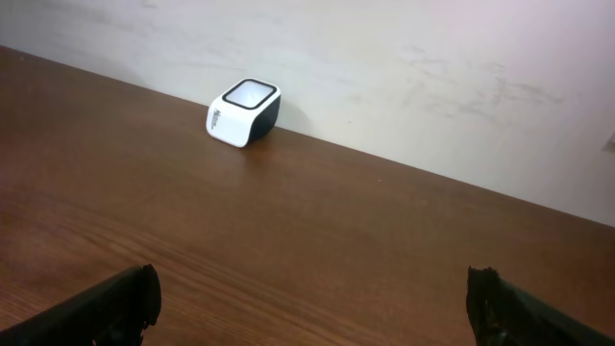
- viewer distance to the spot at pixel <103, 95>: 617 millimetres
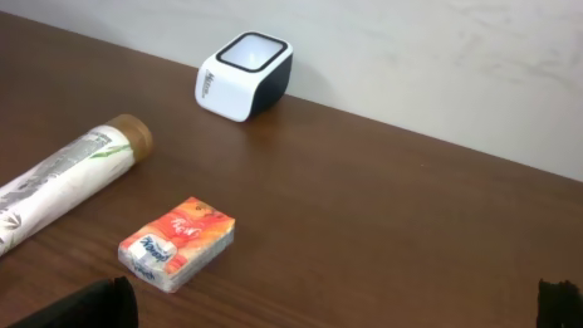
- viewer distance to the spot at pixel <582, 89>: 493 millimetres
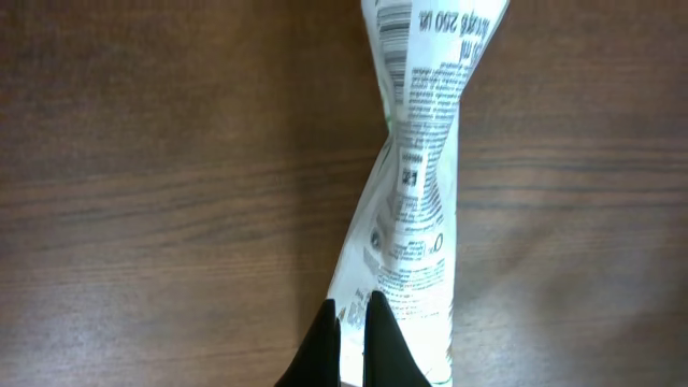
- viewer distance to the spot at pixel <412, 300>: 123 millimetres
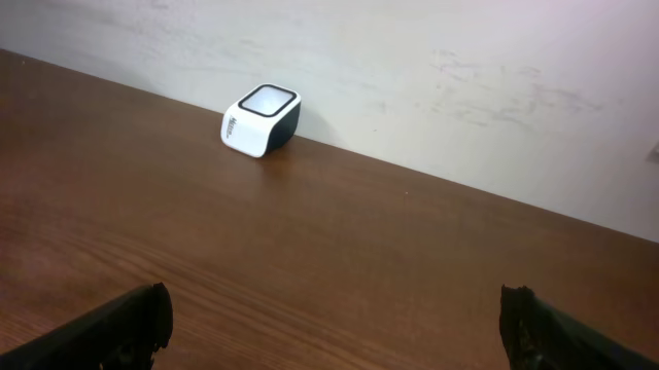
- viewer distance to the spot at pixel <368, 184>: 531 millimetres
